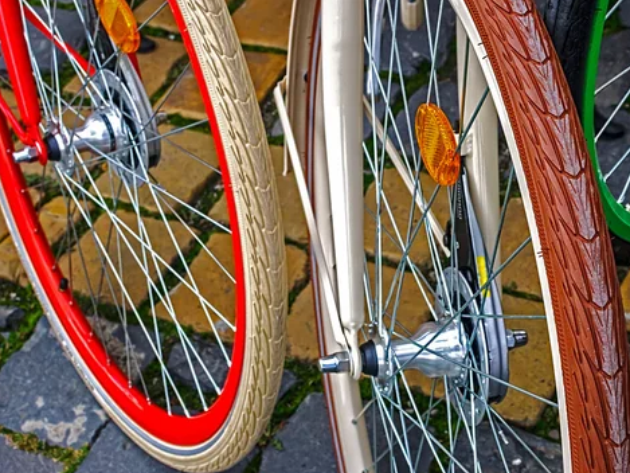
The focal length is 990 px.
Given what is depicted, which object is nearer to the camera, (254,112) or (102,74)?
(254,112)

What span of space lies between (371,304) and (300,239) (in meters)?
0.80

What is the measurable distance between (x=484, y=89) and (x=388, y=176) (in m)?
1.17

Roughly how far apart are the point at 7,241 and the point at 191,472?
0.89m

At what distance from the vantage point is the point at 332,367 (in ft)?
4.17

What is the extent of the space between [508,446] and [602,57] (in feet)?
3.57

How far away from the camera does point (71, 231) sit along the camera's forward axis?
2.28m

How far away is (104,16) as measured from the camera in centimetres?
146

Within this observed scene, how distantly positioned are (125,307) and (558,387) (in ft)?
4.61

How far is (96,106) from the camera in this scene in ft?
5.75

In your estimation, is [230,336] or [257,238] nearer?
[257,238]

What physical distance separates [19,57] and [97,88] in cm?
14

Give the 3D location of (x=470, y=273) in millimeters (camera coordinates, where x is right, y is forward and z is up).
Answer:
(187, 1188, -44)

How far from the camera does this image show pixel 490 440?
5.73 feet

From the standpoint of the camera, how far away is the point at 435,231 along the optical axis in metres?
1.33

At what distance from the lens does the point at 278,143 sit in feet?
7.78

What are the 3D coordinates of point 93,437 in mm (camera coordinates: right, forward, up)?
(-422, 1905, -382)

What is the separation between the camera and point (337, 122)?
120 cm

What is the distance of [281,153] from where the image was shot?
2.34 m

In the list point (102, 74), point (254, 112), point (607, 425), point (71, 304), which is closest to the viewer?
point (607, 425)

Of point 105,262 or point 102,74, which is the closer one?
point 102,74

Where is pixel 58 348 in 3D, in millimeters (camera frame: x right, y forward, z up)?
(-531, 2074, -232)

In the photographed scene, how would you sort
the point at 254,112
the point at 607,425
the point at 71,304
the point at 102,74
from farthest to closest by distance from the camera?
1. the point at 71,304
2. the point at 102,74
3. the point at 254,112
4. the point at 607,425
